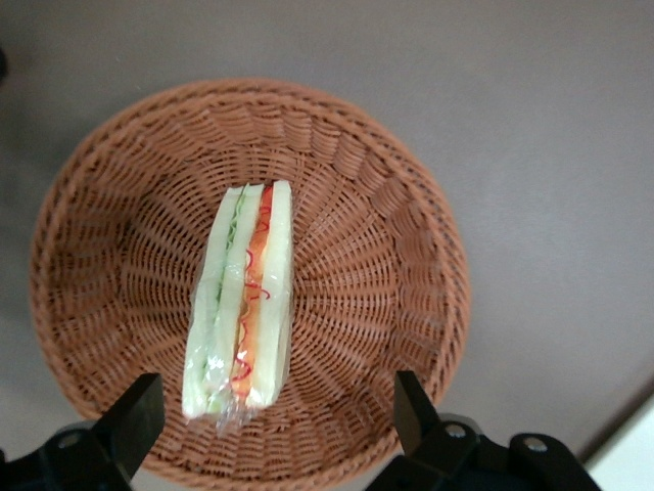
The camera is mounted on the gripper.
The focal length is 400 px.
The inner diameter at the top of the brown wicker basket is 269 mm.
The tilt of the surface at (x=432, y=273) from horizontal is 67 deg.
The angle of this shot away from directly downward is 10 deg.
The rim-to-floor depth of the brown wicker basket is 46 mm.
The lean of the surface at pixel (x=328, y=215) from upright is 85 deg.
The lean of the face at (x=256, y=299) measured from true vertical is 49 deg.
